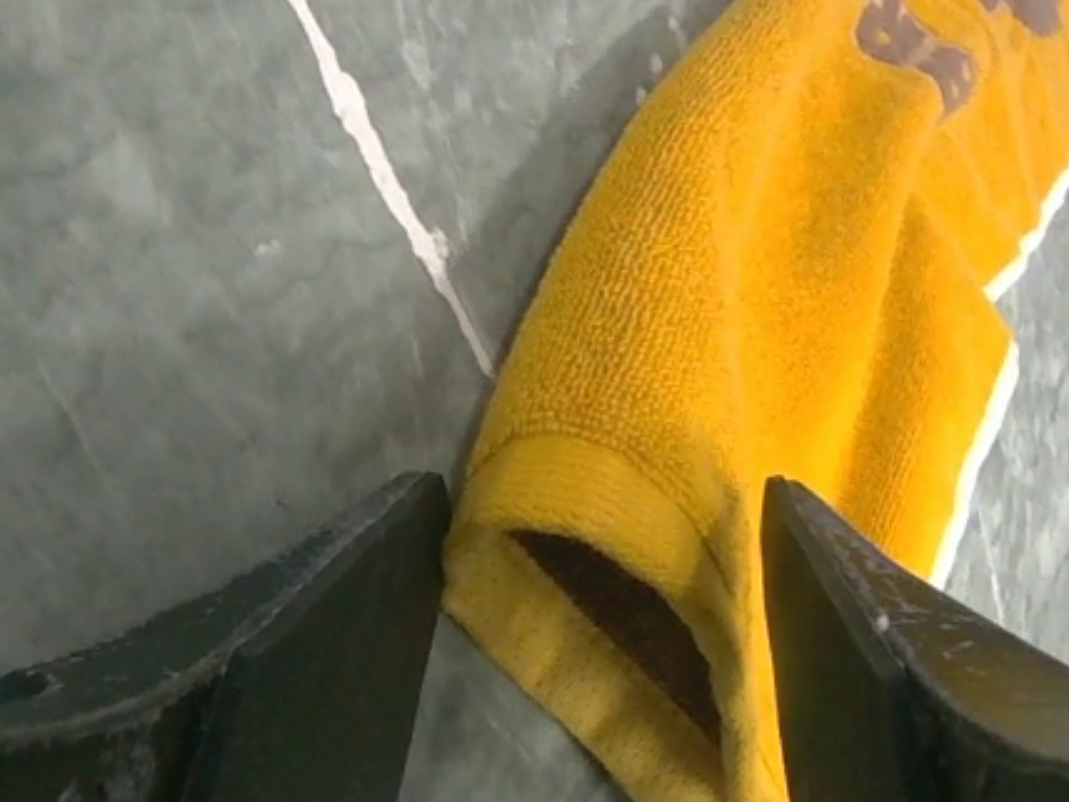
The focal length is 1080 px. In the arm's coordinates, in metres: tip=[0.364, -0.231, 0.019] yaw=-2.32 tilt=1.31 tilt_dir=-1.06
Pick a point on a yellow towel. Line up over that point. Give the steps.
Yellow towel: pixel (760, 338)
Spot straight below the gripper: (592, 503)
Gap right in the picture ≈ 0.044 m
Gap up in the picture ≈ 0.035 m
Picture right, in the arm's axes = (cos(yaw), sin(yaw)) = (cos(-2.32), sin(-2.32)) = (-0.681, -0.732)
Picture up, in the arm's axes = (-sin(yaw), cos(yaw)) = (0.732, -0.681)
Move = gap right · picture right + gap up · picture up = 0.044 · (-0.681, -0.732) + 0.035 · (0.732, -0.681) = (-0.004, -0.056) m
Target = tip + move = (0.364, -0.231) + (-0.004, -0.056) = (0.360, -0.287) m
Distance to move = √((-0.004)² + (-0.056)²) = 0.056 m
Already lined up (within 0.02 m)? 0.056 ≥ 0.02, so no
